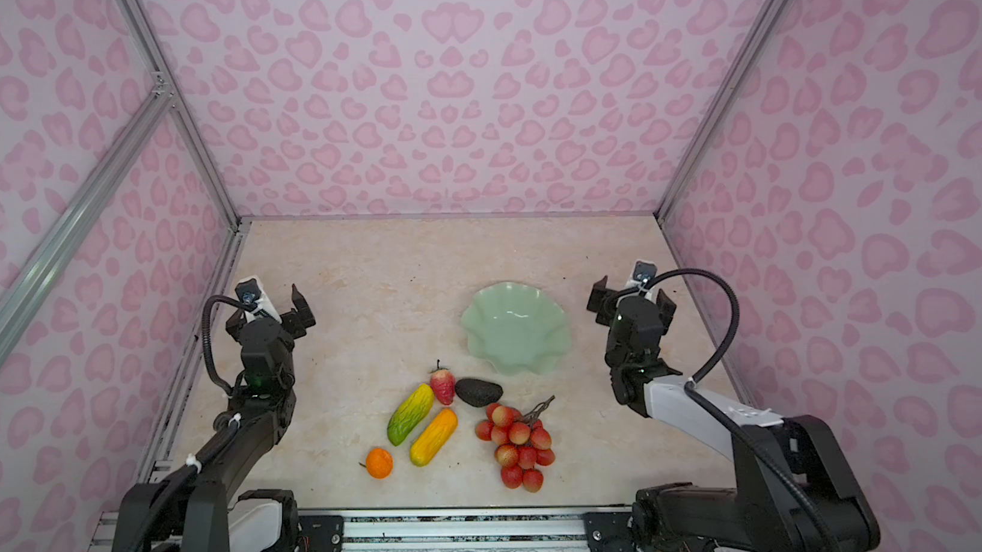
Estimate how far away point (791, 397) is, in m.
0.860
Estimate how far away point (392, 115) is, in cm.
104.3
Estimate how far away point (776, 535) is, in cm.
42.6
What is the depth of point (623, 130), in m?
1.075
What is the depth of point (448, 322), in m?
1.026
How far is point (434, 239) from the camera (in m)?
1.191
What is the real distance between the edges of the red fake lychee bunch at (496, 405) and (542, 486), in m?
0.157
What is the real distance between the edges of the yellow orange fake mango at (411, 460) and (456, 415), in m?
0.113
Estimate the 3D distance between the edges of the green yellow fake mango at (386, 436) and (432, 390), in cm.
12.0
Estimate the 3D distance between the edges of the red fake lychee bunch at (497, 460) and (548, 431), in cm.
10.6
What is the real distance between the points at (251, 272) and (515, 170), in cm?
72.2
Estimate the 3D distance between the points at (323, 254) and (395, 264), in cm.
19.4
